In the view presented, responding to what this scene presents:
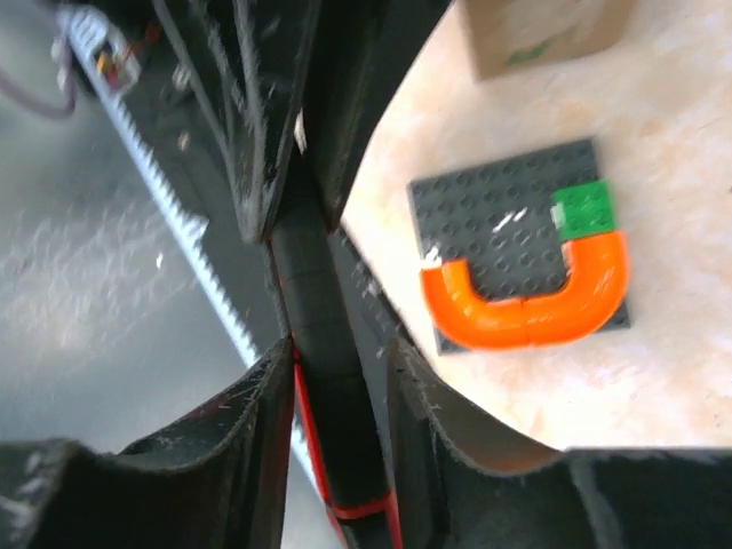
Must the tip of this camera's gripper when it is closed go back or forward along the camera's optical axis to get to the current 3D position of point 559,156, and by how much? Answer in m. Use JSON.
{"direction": "forward", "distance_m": 0.182}

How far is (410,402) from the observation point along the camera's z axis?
3.73 inches

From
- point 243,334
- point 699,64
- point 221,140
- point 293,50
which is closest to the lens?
point 293,50

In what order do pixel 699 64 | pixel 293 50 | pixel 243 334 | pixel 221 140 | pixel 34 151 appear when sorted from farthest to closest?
pixel 34 151, pixel 243 334, pixel 699 64, pixel 221 140, pixel 293 50

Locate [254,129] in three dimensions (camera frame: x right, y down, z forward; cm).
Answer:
(-2.7, -3.4, 11.7)

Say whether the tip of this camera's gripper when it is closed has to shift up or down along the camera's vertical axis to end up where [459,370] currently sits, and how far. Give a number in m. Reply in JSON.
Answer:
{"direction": "down", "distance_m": 0.048}

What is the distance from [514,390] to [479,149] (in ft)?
0.569

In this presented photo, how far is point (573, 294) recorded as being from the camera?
0.313 metres

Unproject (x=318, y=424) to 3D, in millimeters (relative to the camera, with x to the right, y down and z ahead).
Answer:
(-12, 39, 127)

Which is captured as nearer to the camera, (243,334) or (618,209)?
(618,209)

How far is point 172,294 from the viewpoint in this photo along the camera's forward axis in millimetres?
431

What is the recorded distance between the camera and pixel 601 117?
33.2 cm

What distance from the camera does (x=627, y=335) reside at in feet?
1.080

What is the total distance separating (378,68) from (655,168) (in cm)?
27.7

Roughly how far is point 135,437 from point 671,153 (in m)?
0.484

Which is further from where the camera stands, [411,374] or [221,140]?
[221,140]

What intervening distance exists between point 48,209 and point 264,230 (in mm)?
440

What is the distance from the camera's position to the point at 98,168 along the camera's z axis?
17.85 inches

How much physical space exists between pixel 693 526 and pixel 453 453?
1.49 inches

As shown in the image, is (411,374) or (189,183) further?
(189,183)

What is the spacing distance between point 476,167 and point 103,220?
33.8 centimetres

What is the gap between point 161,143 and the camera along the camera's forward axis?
43.1 centimetres

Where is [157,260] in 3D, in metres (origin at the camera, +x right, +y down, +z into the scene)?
(-0.186, -0.013, 0.435)

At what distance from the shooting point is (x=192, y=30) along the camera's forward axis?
0.123 m

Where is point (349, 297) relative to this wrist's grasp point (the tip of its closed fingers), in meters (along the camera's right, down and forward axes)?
(-0.006, -0.003, 0.237)

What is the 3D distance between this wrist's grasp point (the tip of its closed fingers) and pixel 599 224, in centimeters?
22.4

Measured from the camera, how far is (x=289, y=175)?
144 millimetres
